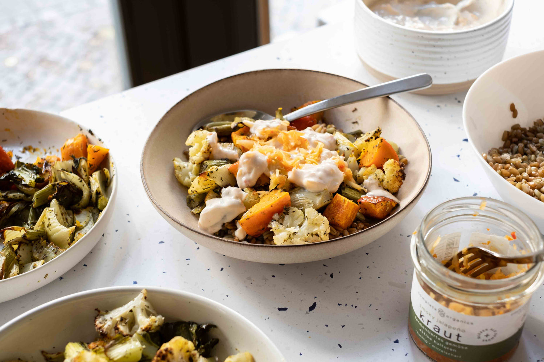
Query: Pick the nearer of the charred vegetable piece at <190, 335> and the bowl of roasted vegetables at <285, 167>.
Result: The charred vegetable piece
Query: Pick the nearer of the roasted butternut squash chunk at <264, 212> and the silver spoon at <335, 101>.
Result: The roasted butternut squash chunk
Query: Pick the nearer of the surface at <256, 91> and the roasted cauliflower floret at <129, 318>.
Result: The roasted cauliflower floret at <129, 318>
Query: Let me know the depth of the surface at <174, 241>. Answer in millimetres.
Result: 555 mm
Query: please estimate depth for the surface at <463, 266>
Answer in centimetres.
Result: 44.7 cm
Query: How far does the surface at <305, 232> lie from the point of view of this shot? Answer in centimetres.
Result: 50.0 cm
